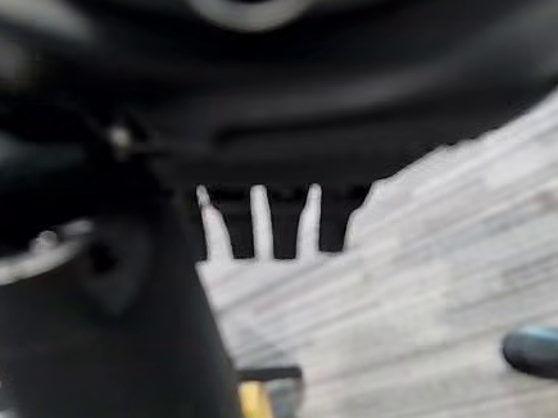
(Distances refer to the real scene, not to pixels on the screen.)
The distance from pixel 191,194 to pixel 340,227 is 5.1 cm.
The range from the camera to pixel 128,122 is 5.2 cm.
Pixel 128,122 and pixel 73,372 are 3.5 cm apart.
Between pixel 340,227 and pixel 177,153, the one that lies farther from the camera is pixel 340,227.
